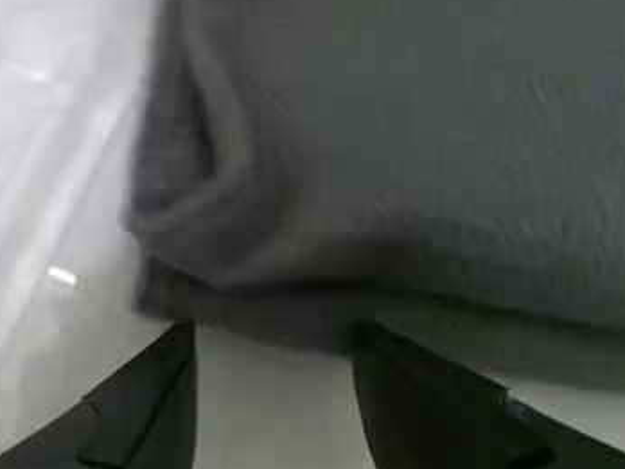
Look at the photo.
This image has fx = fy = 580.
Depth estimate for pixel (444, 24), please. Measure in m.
0.138 m.
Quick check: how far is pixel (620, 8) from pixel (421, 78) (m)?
0.055 m.
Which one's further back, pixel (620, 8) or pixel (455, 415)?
Pixel (620, 8).
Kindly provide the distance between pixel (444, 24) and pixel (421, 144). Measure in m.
0.032 m.
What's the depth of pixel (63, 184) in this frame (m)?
0.117 m.
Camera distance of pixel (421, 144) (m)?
0.125 m.
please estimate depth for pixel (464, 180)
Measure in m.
0.124 m.
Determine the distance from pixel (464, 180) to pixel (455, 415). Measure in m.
0.062 m.
